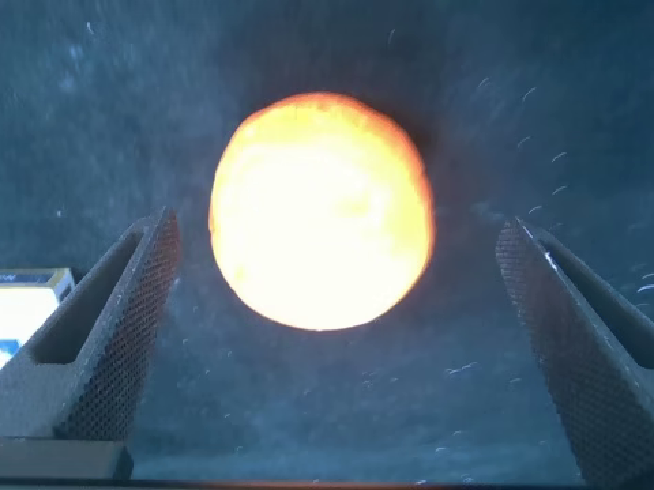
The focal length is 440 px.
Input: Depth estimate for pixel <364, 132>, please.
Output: Depth: 12 cm.
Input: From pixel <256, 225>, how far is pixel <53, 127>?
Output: The distance is about 10 cm.
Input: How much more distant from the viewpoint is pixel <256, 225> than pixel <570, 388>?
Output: by 3 cm
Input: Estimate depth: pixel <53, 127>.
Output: 16 cm from the camera.
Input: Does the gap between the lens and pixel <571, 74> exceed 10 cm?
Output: Yes
